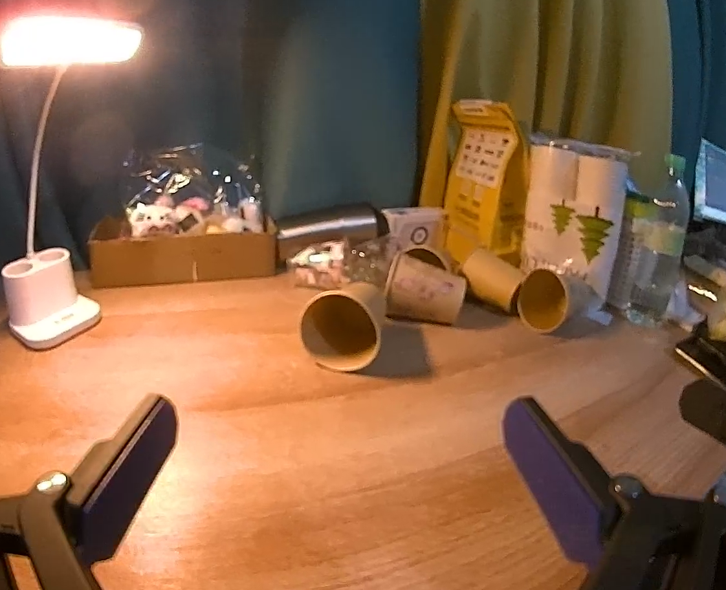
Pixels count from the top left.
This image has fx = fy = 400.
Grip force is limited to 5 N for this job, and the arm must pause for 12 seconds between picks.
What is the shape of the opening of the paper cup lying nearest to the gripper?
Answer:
Round
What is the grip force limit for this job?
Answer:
5 N
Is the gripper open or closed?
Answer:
Open
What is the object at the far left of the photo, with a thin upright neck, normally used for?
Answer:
It is normally used to provide light at a desk.
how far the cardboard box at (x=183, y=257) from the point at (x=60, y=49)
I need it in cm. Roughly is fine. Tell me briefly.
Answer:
Between the cardboard box at (x=183, y=257) and the point at (x=60, y=49), the distance is 31 cm.
